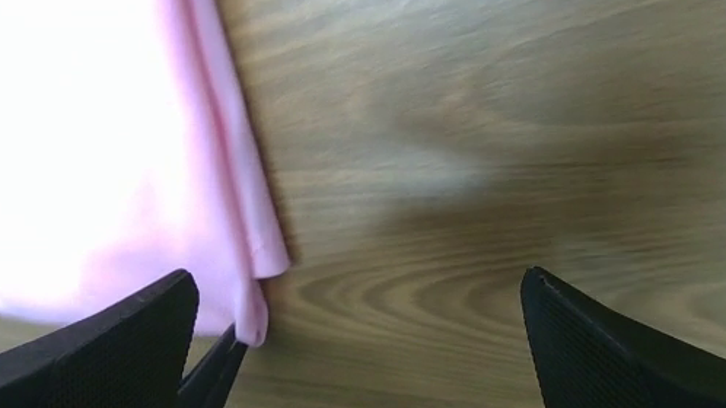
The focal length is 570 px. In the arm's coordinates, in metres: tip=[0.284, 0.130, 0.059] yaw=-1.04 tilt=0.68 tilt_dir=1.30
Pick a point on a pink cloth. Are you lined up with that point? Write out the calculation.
Pink cloth: pixel (85, 165)
Going straight down, the gripper lands at: (429, 216)
Gap right in the picture ~ -0.136 m
Gap up in the picture ~ 0.005 m
Picture right, in the arm's axes = (cos(yaw), sin(yaw)) = (cos(-1.04), sin(-1.04)) = (0.506, -0.862)
Picture up, in the arm's axes = (-sin(yaw), cos(yaw)) = (0.862, 0.506)
Move = gap right * picture right + gap up * picture up = -0.136 * (0.506, -0.862) + 0.005 * (0.862, 0.506) = (-0.065, 0.120) m
Goal = tip + move = (0.284, 0.130) + (-0.065, 0.120) = (0.219, 0.250) m
Distance to move = sqrt((-0.065)**2 + 0.120**2) = 0.136 m
Lined up (within 0.02 m)? 0.136 >= 0.02, so no
